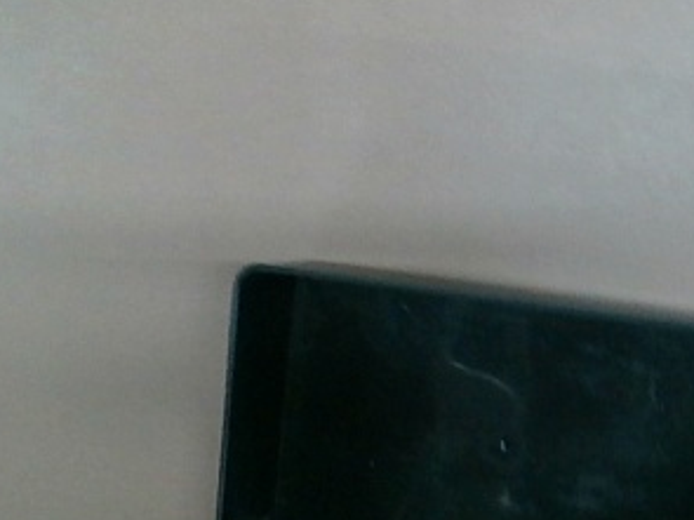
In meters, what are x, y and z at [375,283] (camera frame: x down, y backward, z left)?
(0.015, -0.581, -0.019)

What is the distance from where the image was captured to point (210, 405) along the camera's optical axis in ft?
2.14

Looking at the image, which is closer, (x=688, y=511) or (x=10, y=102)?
(x=688, y=511)

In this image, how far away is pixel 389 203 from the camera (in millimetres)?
608

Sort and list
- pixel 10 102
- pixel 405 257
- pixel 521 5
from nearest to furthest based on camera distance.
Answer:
pixel 521 5 → pixel 405 257 → pixel 10 102

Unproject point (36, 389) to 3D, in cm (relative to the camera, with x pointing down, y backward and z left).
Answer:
(9.1, -67.7, 21.2)

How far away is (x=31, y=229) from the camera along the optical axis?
662 mm

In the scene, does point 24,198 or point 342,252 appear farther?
point 24,198

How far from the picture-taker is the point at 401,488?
24.74 inches

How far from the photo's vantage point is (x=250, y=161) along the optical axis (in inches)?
24.57

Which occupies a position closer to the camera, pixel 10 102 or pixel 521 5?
pixel 521 5

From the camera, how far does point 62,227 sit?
0.66m

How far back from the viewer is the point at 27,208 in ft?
2.17

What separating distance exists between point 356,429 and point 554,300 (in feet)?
0.54

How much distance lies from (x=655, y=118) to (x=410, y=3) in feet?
0.57

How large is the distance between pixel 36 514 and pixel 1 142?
0.26m

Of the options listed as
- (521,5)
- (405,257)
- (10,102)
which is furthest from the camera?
(10,102)

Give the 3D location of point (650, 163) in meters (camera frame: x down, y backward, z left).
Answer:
(-0.063, -0.567, -0.195)

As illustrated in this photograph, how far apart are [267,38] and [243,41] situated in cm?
1.6

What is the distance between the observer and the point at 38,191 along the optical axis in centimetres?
65.8

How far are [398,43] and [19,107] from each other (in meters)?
0.26

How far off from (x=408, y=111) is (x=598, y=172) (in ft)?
0.43

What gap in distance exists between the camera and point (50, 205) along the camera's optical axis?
0.66m
